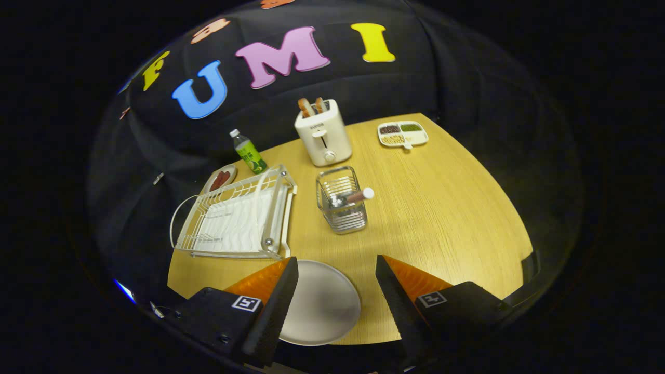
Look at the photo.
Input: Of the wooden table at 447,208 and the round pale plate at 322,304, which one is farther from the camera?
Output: The wooden table.
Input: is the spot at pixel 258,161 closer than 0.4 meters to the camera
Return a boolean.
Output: False
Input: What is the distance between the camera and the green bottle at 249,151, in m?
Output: 0.485 meters.
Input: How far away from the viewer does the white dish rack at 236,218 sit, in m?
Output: 0.423 meters.
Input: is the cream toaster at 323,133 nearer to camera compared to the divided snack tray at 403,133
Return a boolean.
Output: True
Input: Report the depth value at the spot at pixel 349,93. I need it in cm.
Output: 60.1 centimeters.
